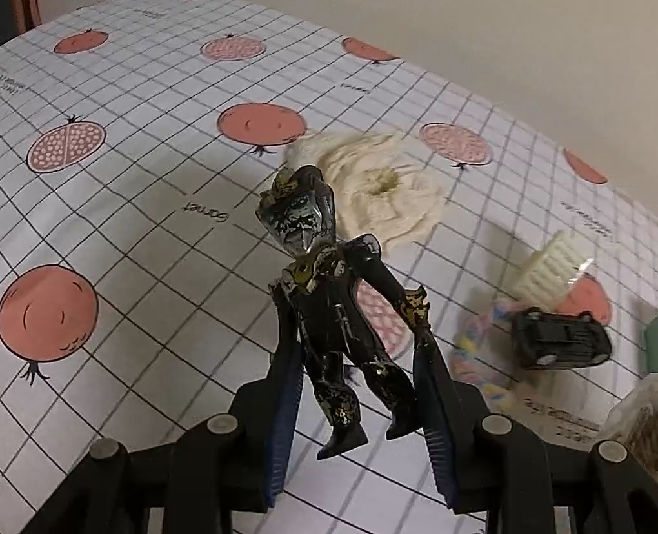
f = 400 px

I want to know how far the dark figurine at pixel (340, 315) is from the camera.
11.8 cm
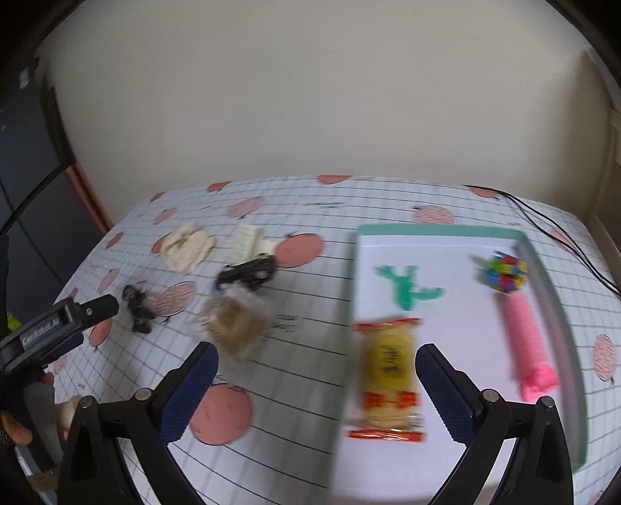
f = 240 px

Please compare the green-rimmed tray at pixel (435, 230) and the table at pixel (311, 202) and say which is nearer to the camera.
The green-rimmed tray
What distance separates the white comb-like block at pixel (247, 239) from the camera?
27.1 cm
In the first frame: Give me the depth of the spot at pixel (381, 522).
16.0 cm
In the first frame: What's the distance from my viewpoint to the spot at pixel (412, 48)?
43.6 cm
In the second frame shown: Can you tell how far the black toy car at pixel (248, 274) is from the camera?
24.8 cm
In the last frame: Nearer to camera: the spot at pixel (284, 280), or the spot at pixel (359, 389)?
The spot at pixel (359, 389)
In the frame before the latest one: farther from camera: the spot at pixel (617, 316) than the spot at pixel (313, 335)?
Yes
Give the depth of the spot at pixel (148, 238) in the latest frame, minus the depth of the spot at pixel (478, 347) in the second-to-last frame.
22.0 cm
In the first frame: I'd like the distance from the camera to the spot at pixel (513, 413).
20.3 cm
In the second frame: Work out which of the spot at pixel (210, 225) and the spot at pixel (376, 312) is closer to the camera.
The spot at pixel (376, 312)
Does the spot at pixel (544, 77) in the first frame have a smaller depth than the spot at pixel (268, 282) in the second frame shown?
No
